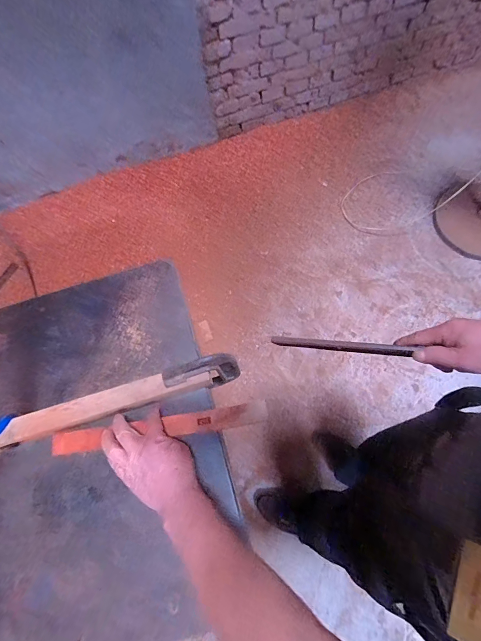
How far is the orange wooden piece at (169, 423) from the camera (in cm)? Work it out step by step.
Endpoints: (51, 446), (266, 412)
Actual span ~ 32.8 cm
Span in pixels = sqrt((266 - 51)**2 + (446 - 412)**2) = 218 px
Focal length ~ 330 px
Depth = focal length * actual span / span in pixels = 330 * 32.8 / 218 = 49.7 cm
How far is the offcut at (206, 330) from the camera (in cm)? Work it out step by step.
Endpoints: (201, 321), (209, 341)
Actual span ~ 9.1 cm
Span in pixels = sqrt((209 - 201)**2 + (341 - 321)**2) = 22 px
Depth = focal length * actual span / span in pixels = 330 * 9.1 / 22 = 136.5 cm
